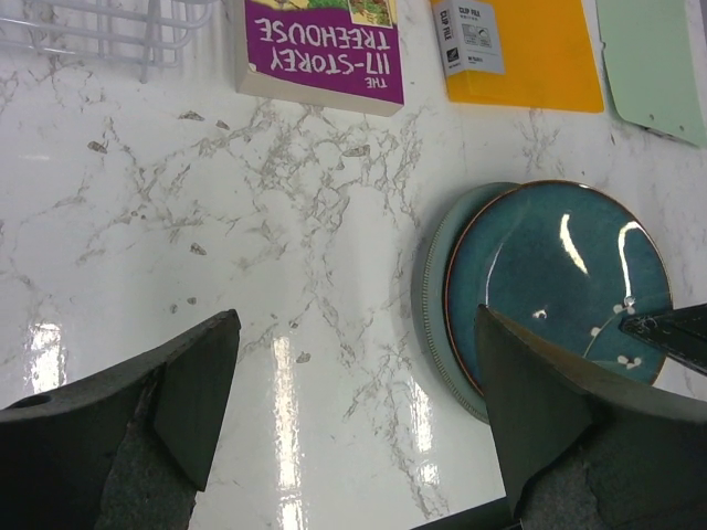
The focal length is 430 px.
If you stretched a string from the point at 661,38 straight to the point at 98,23, how long would it be? (in m) Return JSON.
Answer: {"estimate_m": 0.692}
Need the closer of the point at 507,407 and the point at 661,38 to the camera. Return JSON.
Answer: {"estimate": "point at 507,407"}
I want the depth gap: how far behind the point at 231,178 is the point at 551,256? (in m) Return JSON.
Answer: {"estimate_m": 0.086}
So how far is the point at 551,256 from the point at 507,407? (in m) Return JSON.
Answer: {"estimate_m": 0.307}
farther from camera: the point at 402,17 than the point at 316,354? Return JSON.
Answer: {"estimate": true}
